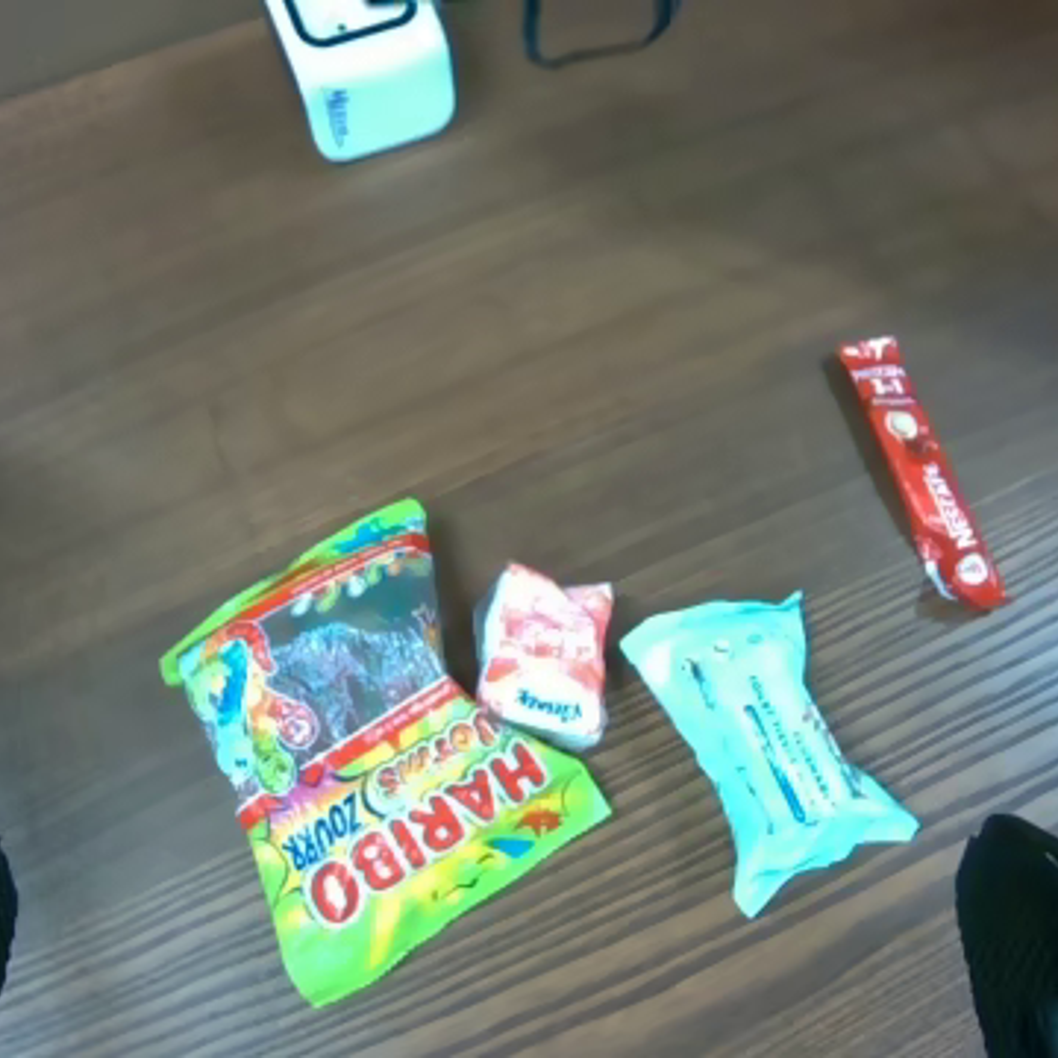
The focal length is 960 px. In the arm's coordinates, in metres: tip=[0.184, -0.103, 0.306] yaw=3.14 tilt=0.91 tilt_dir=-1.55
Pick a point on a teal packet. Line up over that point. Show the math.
Teal packet: pixel (718, 650)
Where the gripper would land: (508, 965)
Offset right in the image ≈ 0.089 m
Offset up in the image ≈ 0.121 m
Image right, in the arm's axes = (cos(yaw), sin(yaw)) = (cos(3.14), sin(3.14)) = (-1.000, 0.002)
Image up, in the arm's axes = (-sin(yaw), cos(yaw)) = (-0.002, -1.000)
Move = offset right · image right + offset up · image up = 0.089 · (-1.000, 0.002) + 0.121 · (-0.002, -1.000) = (-0.089, -0.121) m
New position = tip + move = (0.184, -0.103) + (-0.089, -0.121) = (0.095, -0.224) m
Length of the move = √((-0.089)² + (-0.121)²) = 0.150 m
Lined up before moving (within 0.02 m)? 0.150 ≥ 0.02, so no
